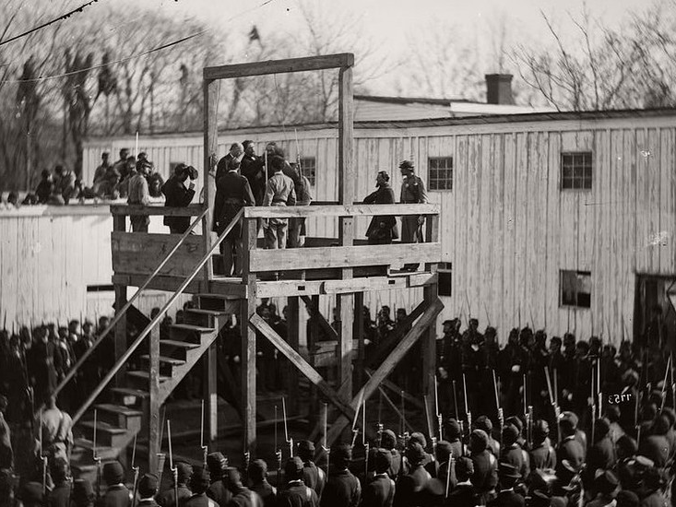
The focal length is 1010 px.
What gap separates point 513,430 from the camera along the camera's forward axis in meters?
11.7

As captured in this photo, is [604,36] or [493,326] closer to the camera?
[604,36]

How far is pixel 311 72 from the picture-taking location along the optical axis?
2297 cm

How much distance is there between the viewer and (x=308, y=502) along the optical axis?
10.6 meters

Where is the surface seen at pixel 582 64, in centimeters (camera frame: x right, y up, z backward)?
(383, 297, -1591)

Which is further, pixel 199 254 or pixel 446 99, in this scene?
pixel 446 99

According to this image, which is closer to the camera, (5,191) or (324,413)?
(324,413)

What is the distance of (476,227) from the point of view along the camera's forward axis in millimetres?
18240

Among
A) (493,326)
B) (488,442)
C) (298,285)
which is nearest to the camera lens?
(488,442)

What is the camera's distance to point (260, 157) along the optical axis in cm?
1514

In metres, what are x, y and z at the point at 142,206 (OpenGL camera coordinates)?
(-2.89, 0.70, -14.99)

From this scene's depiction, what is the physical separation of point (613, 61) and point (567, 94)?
1457 millimetres

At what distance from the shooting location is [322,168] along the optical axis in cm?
2116

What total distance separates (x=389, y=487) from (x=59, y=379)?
792cm

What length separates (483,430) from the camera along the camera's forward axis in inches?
482

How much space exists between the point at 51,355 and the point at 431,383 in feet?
20.9

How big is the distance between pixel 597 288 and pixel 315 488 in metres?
7.02

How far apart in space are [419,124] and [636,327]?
578 cm

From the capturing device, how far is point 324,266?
14.3 meters

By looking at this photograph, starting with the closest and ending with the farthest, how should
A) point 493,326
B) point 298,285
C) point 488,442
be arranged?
point 488,442 < point 298,285 < point 493,326

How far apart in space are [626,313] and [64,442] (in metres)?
8.91

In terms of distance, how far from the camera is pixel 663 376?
1444 centimetres

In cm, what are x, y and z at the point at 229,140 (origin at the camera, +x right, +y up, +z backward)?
(-238, 247, -2214)
